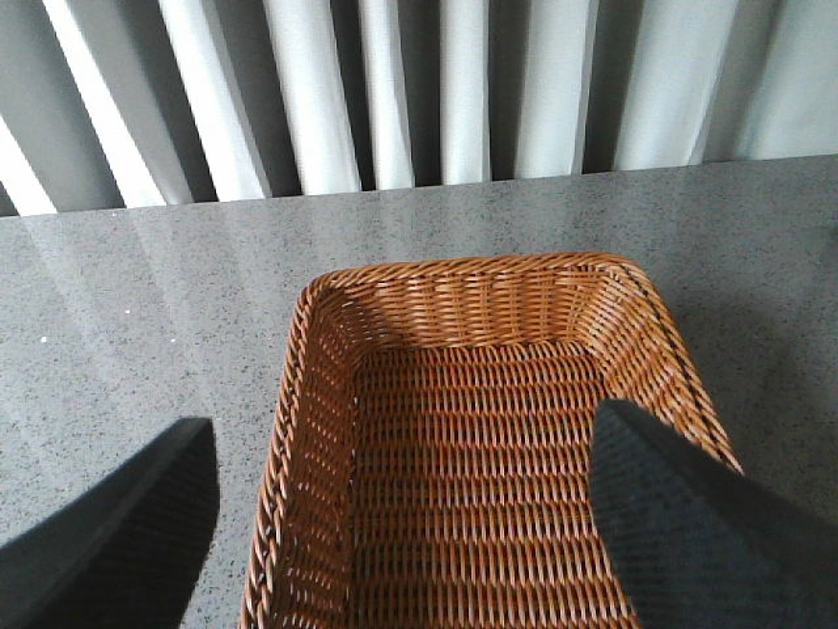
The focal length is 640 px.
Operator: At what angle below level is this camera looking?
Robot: About 43 deg
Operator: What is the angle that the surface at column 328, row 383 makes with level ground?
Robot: About 64 deg
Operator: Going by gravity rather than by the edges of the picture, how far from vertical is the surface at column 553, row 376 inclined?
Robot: About 89 deg
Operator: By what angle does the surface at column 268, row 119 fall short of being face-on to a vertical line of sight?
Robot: About 89 deg
